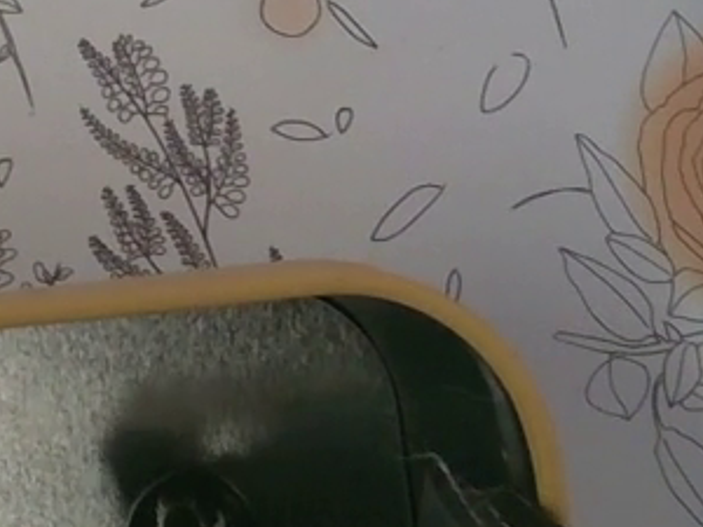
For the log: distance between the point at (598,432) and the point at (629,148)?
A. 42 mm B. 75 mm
A
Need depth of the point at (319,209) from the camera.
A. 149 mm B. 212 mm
A
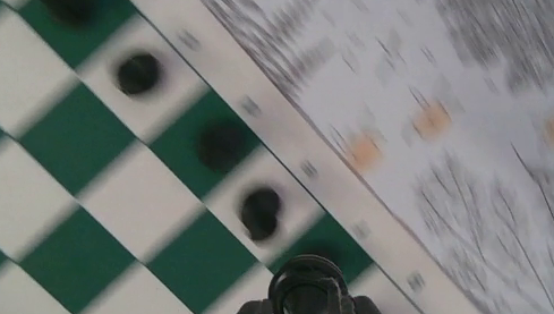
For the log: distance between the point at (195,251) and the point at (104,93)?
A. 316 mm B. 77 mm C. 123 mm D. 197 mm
B
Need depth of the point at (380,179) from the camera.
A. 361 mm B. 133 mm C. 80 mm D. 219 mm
D
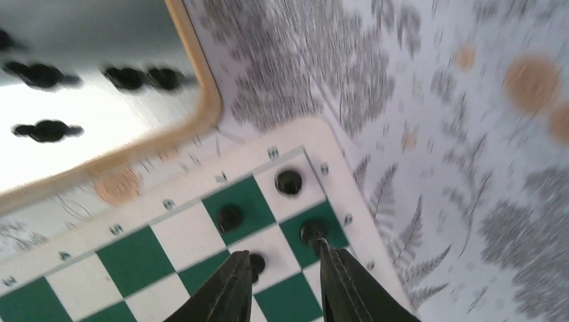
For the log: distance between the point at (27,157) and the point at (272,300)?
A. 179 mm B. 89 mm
A
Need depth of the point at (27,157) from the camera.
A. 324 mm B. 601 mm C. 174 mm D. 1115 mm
C
